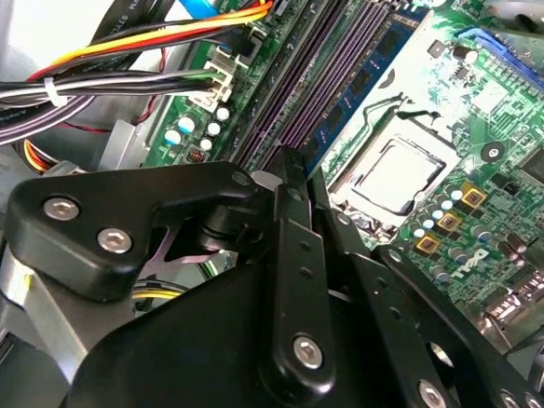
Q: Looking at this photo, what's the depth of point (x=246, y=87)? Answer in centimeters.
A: approx. 17.1 centimeters
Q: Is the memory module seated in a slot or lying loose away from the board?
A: It appears to be seated in a slot on the board.
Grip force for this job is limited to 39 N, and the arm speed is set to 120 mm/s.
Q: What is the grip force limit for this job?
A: The grip force limit is 39 N.
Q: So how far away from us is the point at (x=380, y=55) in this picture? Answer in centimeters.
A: approx. 14.1 centimeters
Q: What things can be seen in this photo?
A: A green motherboard with a processor socket, a blue memory module, bundles of coloured cables and a black gripper are in view.
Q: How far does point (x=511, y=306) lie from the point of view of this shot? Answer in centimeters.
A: approx. 24.2 centimeters
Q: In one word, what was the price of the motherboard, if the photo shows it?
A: Unknown
